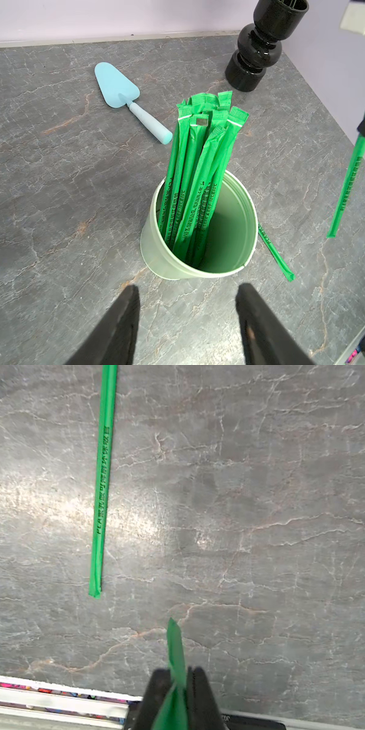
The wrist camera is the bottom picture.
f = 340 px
Operator: Need depth of the spot at pixel <339, 564> from the camera.
Robot: about 337 mm
Operator: quick q: the spot at pixel <94, 440> under 100 mm from the cam? Answer yes or no.
Robot: no
Operator: the depth at the spot at pixel <279, 715>?
Robot: about 440 mm
Operator: depth of the spot at pixel <79, 443>
Robot: about 261 mm
Operator: Give me the depth of the spot at pixel <262, 444>.
Robot: about 272 mm
